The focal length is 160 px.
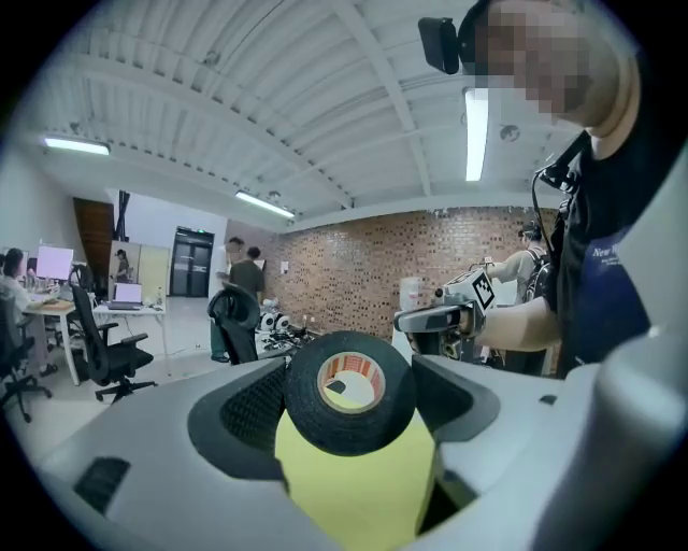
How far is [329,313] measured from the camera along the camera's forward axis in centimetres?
326.7

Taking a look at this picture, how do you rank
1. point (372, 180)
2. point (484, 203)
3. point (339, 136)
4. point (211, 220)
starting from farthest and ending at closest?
point (211, 220)
point (372, 180)
point (484, 203)
point (339, 136)

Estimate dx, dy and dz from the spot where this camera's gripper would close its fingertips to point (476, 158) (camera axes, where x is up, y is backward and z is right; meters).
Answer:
(1.243, -1.035, 1.290)

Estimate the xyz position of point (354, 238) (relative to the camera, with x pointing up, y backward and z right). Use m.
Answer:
(0.759, -3.076, 0.147)

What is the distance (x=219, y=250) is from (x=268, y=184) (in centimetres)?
162.1

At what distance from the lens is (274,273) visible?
14.480ft

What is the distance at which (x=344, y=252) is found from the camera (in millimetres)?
3174

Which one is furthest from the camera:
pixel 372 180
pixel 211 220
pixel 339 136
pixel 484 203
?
pixel 211 220

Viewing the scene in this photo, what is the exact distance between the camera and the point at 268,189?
9.223 ft

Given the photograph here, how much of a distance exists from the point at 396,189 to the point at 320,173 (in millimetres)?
1358

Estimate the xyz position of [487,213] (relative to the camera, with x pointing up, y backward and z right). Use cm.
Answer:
(94.7, -186.6, 207.6)

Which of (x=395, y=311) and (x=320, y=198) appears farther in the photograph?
(x=320, y=198)

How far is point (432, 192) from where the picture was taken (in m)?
2.32

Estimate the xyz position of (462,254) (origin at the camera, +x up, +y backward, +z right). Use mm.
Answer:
(338, -2061, 1684)

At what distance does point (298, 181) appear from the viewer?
8.530ft

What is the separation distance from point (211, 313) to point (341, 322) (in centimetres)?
269.8

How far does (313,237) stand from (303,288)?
122.8cm

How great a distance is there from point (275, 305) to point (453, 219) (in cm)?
435.9

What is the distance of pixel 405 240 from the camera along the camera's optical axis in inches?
100.02

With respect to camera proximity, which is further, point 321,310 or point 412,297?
point 321,310

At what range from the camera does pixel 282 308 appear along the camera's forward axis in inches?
161.49

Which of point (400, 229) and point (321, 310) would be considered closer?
point (400, 229)

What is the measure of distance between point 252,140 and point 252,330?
6.993 ft

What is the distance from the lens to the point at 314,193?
3.00 metres

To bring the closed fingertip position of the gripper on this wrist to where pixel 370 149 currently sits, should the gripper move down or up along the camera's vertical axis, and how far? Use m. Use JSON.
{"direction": "up", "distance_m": 1.748}

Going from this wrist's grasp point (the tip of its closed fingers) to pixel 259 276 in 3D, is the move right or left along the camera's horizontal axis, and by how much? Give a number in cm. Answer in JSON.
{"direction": "left", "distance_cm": 110.9}

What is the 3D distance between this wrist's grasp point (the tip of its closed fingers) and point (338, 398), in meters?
0.58
